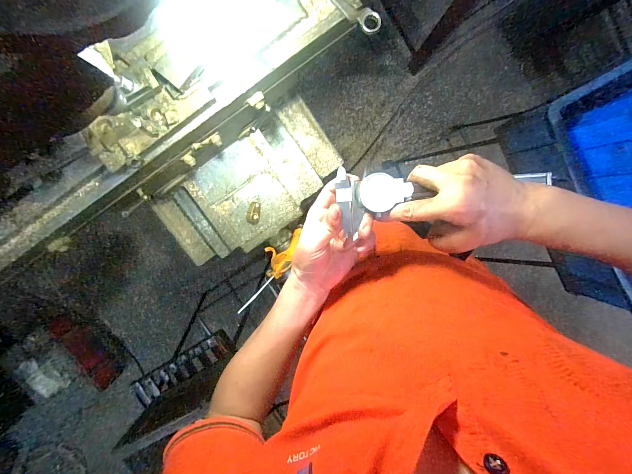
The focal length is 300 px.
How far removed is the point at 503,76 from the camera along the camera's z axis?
123.0 cm

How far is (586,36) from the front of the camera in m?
1.061

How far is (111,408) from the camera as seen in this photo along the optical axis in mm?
1409

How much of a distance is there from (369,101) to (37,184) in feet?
3.779

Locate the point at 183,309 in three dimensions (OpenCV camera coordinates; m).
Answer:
(-0.618, 0.337, 1.405)

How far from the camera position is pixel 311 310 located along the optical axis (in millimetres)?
360

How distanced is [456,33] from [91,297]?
1.870 m

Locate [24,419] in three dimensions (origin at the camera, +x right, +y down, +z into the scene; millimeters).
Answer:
(-1169, 730, 1205)

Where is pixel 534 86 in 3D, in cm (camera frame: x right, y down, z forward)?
(88.1, -60.6, 121.3)

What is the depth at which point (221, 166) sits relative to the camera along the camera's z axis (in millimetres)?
611

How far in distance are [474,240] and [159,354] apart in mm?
1564

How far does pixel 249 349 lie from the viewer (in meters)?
0.362

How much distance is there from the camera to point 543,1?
104.4 cm

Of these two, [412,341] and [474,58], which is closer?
[412,341]

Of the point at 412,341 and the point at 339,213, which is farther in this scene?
the point at 339,213

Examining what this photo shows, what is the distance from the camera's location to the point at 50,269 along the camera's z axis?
1.283m

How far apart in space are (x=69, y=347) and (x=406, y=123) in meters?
1.693

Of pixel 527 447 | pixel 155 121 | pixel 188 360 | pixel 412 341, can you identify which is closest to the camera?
pixel 527 447

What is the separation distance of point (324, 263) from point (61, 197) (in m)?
0.427

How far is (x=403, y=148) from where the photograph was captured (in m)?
1.284

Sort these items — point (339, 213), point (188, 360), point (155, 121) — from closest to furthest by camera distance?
1. point (339, 213)
2. point (155, 121)
3. point (188, 360)

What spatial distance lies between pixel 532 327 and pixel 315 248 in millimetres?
197

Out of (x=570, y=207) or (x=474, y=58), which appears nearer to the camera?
(x=570, y=207)
